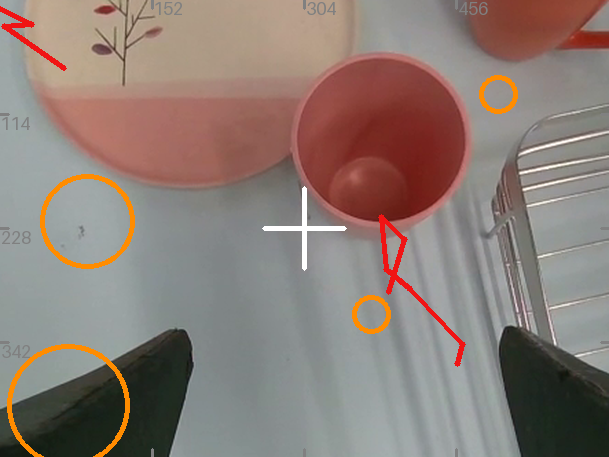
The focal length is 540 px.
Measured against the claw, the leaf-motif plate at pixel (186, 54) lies left.
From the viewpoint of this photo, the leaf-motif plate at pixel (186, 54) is 33.7 cm away.
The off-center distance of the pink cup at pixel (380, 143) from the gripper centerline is 2.0 cm to the right.
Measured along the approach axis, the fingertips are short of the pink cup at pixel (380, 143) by 18.1 cm.
